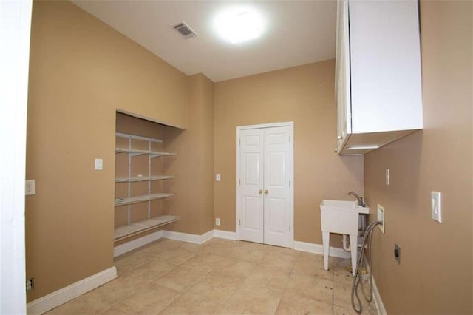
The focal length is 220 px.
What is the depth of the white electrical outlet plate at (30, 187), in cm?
190.9
